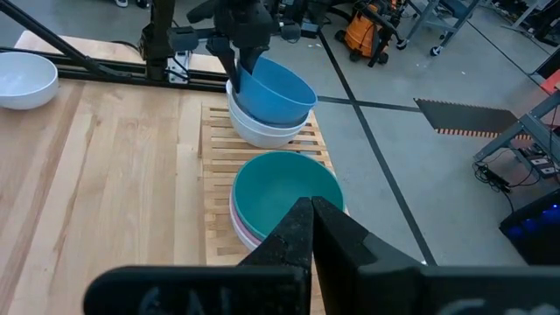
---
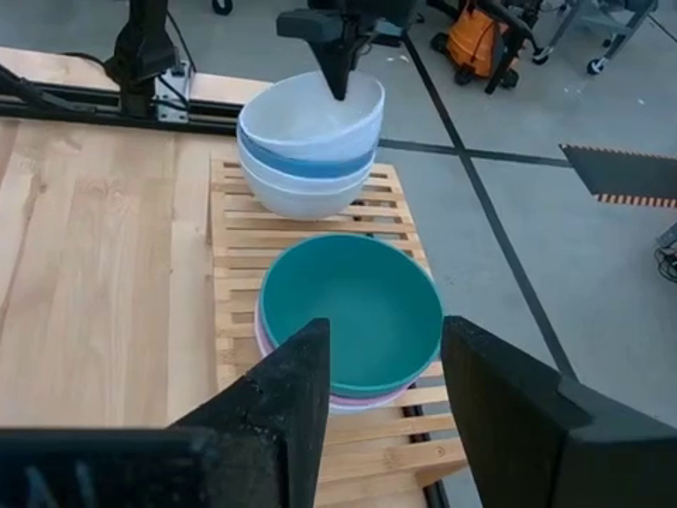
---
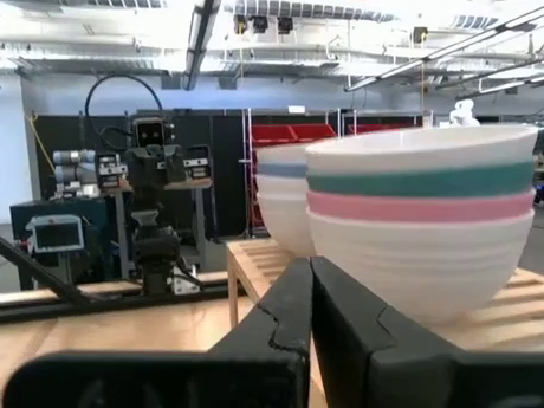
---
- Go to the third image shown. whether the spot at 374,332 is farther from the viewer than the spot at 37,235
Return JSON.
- {"result": false}
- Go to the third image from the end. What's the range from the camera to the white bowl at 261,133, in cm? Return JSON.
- {"result_cm": 47.5}
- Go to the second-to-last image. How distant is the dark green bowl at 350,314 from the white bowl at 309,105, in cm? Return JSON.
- {"result_cm": 24.7}
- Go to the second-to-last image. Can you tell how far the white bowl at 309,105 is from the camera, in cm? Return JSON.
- {"result_cm": 51.2}
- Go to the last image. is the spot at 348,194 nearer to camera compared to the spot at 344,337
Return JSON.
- {"result": false}
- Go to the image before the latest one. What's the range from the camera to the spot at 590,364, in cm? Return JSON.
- {"result_cm": 186.7}
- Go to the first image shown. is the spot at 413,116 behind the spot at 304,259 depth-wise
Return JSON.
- {"result": true}
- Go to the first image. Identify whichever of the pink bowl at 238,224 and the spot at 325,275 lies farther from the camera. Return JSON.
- {"result": "pink bowl at 238,224"}
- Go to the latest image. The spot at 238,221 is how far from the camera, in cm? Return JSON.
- {"result_cm": 474.2}
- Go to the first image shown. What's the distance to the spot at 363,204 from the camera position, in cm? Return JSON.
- {"result_cm": 187.0}
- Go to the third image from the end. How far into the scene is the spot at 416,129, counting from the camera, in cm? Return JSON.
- {"result_cm": 256.3}
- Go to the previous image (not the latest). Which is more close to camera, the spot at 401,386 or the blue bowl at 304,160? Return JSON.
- {"result": "spot at 401,386"}
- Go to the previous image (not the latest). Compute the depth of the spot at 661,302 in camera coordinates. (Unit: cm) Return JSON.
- {"result_cm": 222.0}
